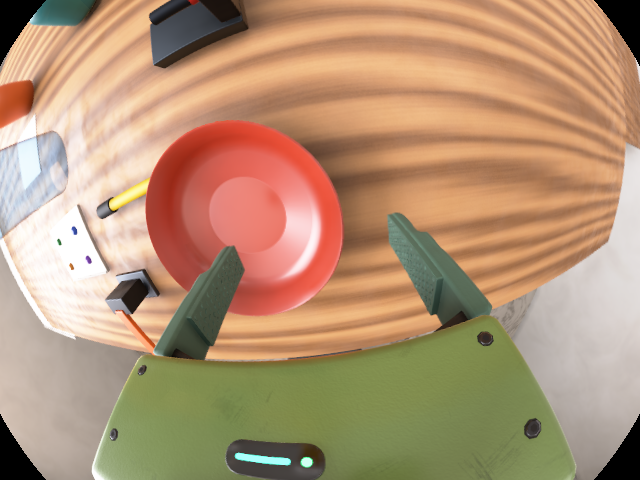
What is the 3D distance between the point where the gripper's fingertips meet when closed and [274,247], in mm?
96

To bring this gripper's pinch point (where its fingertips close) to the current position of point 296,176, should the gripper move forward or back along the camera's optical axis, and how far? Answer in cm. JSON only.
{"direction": "forward", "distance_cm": 4.3}

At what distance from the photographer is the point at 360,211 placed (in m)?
0.223

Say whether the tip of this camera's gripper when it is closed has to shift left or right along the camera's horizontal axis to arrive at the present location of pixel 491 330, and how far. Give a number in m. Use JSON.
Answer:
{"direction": "right", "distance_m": 0.046}

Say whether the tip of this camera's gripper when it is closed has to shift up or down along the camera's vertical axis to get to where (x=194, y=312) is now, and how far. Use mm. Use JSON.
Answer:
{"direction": "down", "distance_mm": 31}

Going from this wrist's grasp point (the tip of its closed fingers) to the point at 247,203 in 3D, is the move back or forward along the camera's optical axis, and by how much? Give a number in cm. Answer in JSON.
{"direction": "forward", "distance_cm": 6.3}

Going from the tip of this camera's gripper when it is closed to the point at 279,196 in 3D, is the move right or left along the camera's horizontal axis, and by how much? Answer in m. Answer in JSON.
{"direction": "left", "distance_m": 0.033}

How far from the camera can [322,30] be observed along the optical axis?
5.40 inches

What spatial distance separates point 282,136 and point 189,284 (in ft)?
0.593

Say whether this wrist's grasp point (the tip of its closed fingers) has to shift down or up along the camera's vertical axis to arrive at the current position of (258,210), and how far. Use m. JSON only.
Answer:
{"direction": "up", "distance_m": 0.033}

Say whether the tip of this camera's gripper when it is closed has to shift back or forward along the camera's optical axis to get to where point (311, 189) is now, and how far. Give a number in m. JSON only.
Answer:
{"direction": "forward", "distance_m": 0.046}

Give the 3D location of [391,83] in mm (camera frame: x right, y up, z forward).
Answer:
(67, 147, 162)

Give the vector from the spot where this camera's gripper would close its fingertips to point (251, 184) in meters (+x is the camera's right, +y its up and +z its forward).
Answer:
(-0.060, 0.056, 0.054)

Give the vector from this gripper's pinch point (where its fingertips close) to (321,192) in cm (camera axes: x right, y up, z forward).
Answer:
(0.7, 4.3, 3.6)

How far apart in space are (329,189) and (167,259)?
180 mm

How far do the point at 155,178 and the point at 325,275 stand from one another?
0.181 meters

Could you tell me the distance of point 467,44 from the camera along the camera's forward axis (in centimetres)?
13.0

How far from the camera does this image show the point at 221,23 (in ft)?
0.366

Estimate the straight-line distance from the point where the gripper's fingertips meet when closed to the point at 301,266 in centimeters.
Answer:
8.7

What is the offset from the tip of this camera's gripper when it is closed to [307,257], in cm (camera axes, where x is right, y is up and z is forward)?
(-0.7, -1.5, 7.8)
